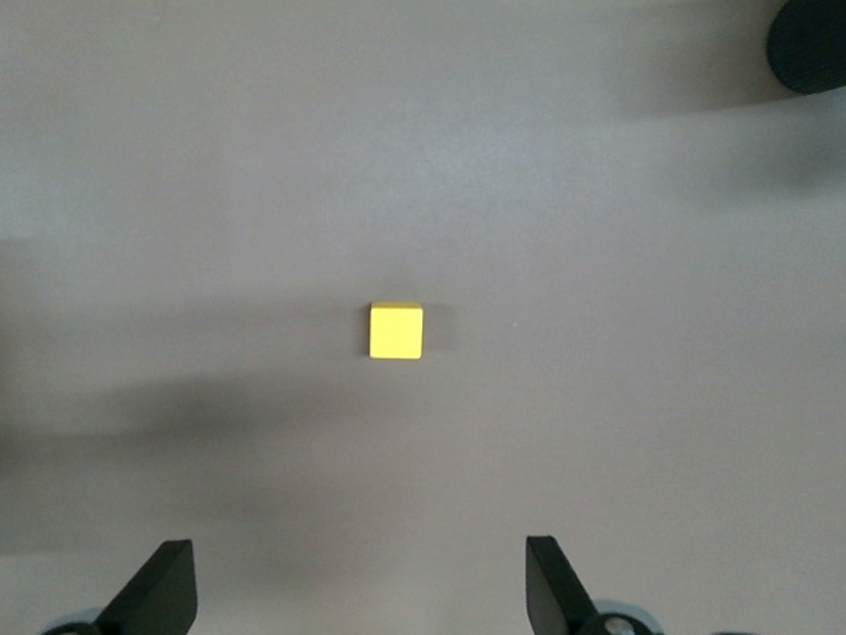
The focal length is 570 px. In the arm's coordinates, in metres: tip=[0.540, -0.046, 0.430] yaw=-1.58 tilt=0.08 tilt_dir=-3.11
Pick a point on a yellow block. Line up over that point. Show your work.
Yellow block: pixel (396, 322)
Going straight down, the gripper lands at: (381, 328)
Offset right in the picture ~ 0.015 m
Offset up in the picture ~ 0.005 m
Picture right, in the arm's axes = (cos(yaw), sin(yaw)) = (cos(-1.58), sin(-1.58)) = (-0.009, -1.000)
Picture up, in the arm's axes = (-sin(yaw), cos(yaw)) = (1.000, -0.009)
Move = offset right * picture right + offset up * picture up = 0.015 * (-0.009, -1.000) + 0.005 * (1.000, -0.009) = (0.005, -0.015) m
Target = tip + move = (0.540, -0.046) + (0.005, -0.015) = (0.545, -0.061) m
Length of the move = sqrt(0.005**2 + (-0.015)**2) = 0.016 m
Lined up before moving (within 0.02 m)? 0.016 < 0.02, so yes
